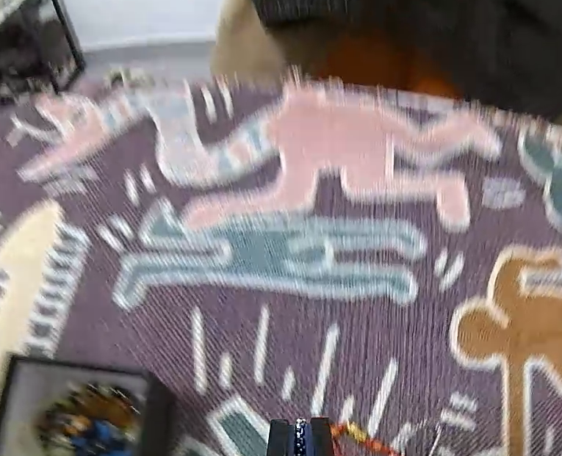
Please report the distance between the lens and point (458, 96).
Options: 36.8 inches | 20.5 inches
20.5 inches
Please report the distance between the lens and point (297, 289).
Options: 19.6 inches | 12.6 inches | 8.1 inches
12.6 inches
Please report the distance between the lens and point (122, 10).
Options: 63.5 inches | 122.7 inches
63.5 inches
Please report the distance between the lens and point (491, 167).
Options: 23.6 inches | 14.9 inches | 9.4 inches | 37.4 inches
14.9 inches
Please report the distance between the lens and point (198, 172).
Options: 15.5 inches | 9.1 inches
15.5 inches
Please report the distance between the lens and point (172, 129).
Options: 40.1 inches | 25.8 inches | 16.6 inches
16.6 inches
